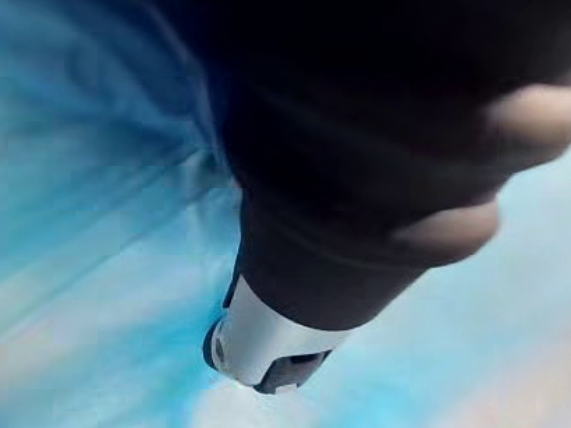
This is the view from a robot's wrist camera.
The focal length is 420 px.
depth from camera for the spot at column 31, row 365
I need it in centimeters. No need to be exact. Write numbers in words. fifteen centimetres
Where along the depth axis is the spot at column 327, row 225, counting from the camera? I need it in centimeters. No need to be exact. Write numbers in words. eight centimetres
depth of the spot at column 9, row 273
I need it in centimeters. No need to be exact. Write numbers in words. fourteen centimetres
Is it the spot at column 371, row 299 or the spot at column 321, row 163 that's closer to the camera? the spot at column 321, row 163
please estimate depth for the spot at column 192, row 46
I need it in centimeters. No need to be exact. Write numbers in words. eight centimetres
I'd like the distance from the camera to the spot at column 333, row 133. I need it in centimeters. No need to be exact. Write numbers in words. seven centimetres
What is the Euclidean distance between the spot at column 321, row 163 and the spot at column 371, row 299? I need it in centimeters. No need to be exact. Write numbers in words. four centimetres
